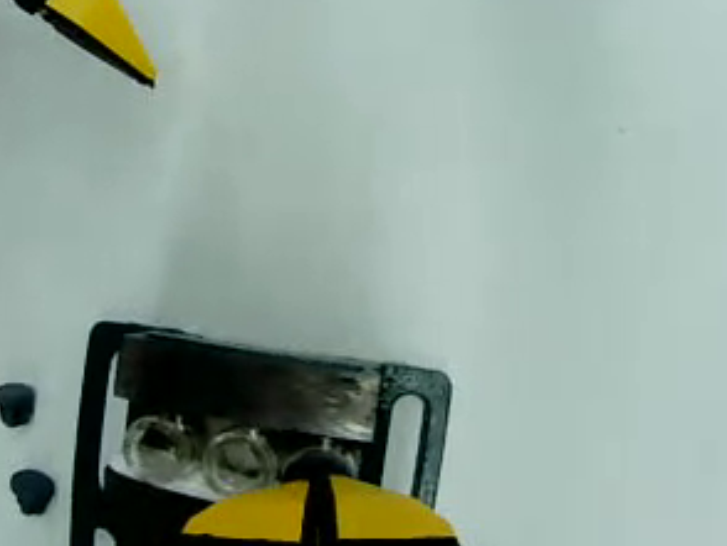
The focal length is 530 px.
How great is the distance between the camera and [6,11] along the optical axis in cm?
20.7

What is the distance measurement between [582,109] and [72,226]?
0.226 m

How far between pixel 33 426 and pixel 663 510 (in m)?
0.270

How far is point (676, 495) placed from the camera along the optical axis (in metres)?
0.189

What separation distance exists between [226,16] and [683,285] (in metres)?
0.238

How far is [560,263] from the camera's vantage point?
201 mm

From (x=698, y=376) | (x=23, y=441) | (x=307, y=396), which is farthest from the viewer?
(x=698, y=376)

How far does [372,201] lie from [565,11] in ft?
0.462

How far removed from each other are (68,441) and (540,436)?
0.186 m

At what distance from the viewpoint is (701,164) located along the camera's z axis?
0.213 metres

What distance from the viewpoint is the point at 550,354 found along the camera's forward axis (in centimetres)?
19.5

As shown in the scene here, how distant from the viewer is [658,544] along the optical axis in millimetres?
185

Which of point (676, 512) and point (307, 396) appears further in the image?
point (676, 512)

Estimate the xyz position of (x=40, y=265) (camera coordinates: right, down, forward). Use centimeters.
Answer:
(-13.3, -0.1, 18.8)

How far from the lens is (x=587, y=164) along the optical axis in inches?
8.21

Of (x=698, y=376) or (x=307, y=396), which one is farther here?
(x=698, y=376)

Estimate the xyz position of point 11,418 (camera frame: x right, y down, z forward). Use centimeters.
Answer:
(-13.5, 6.0, 16.6)

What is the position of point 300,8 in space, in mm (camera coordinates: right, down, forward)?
(-26, -118, 213)

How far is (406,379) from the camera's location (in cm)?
18.5

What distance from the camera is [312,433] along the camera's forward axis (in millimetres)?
143

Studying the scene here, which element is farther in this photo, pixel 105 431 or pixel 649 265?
pixel 649 265

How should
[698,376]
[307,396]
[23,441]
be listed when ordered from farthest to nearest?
1. [698,376]
2. [23,441]
3. [307,396]

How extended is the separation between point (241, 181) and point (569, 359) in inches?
5.81
